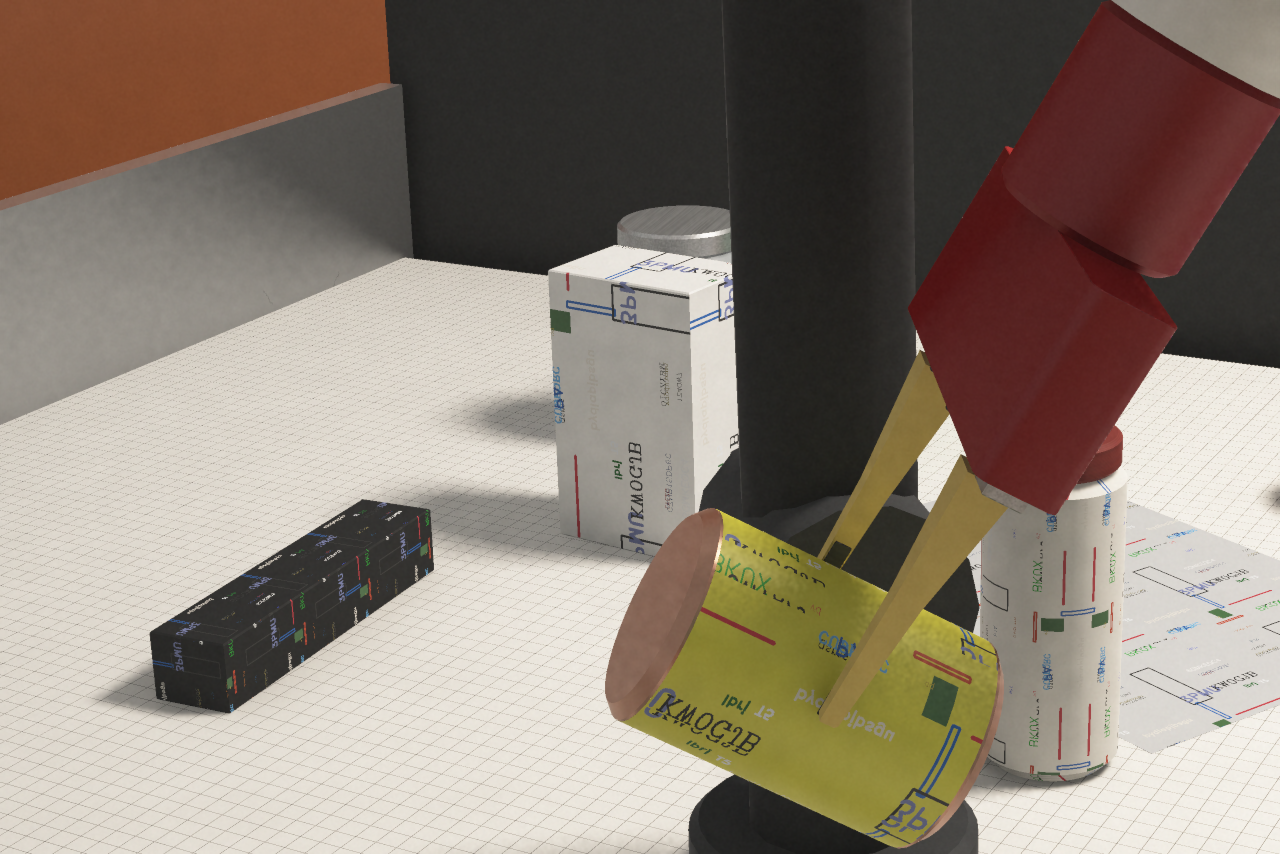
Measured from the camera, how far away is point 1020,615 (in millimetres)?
1008

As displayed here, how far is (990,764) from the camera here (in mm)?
1051

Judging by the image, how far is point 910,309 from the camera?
0.799 meters

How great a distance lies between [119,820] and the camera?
40.50 inches

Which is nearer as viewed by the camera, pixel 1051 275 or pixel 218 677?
pixel 1051 275

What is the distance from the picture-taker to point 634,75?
5.803 feet

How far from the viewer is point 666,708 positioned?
739 millimetres

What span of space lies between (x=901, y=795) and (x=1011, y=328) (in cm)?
15.5

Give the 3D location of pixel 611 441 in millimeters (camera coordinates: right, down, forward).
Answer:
(-15, 8, 1284)

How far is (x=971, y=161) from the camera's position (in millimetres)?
1653

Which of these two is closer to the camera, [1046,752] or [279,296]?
[1046,752]

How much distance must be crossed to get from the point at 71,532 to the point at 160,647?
247 millimetres

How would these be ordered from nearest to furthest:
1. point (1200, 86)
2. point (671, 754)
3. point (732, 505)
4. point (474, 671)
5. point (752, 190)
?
point (1200, 86)
point (752, 190)
point (732, 505)
point (671, 754)
point (474, 671)

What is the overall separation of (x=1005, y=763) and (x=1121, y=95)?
42.7 cm

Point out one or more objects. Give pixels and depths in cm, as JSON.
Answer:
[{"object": "box", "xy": [290, 605], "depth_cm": 115.9}]

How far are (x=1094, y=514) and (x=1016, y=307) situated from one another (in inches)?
12.13

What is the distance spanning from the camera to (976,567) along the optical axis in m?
1.261

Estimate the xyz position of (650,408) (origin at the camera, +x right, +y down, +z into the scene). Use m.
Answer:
(0.006, -0.010, 1.261)
